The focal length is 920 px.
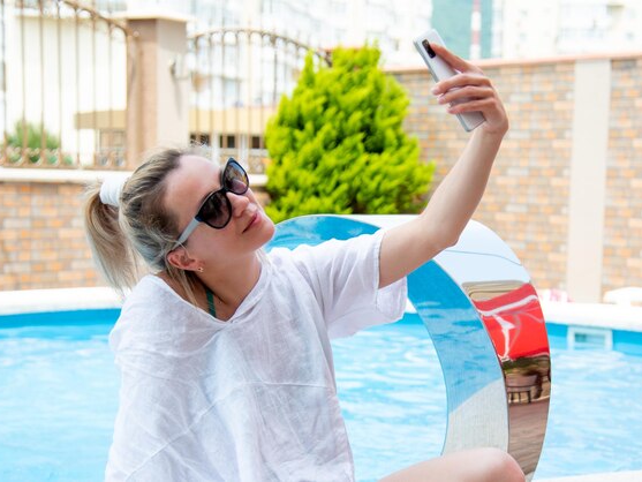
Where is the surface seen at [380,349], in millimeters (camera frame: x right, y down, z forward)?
(416, 756, 6364)

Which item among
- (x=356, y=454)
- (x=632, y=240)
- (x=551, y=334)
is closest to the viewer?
(x=356, y=454)

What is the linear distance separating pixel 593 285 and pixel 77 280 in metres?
4.79

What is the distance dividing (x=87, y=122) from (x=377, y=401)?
731 centimetres

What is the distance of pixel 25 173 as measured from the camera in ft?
25.4

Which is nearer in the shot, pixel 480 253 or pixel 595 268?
pixel 480 253

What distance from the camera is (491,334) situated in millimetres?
2587

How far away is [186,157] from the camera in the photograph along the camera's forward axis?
1.86 meters

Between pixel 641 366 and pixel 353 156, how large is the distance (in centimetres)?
403

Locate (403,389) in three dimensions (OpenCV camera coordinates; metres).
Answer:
(0.47, 0.85, 5.24)

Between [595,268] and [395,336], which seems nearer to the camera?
[395,336]

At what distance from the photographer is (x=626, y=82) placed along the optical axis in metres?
8.39

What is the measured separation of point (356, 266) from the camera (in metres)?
1.91

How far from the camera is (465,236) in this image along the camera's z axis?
2.67m

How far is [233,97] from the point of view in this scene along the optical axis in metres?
33.9

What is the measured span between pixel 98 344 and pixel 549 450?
11.3 feet

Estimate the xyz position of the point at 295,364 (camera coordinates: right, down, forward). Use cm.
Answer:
(-5, 25, 186)

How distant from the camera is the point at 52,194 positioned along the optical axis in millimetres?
7926

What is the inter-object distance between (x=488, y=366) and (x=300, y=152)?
6.48 metres

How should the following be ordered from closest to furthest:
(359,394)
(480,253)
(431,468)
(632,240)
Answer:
1. (431,468)
2. (480,253)
3. (359,394)
4. (632,240)

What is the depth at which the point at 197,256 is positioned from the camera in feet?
6.04

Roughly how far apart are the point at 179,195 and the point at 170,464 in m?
0.52
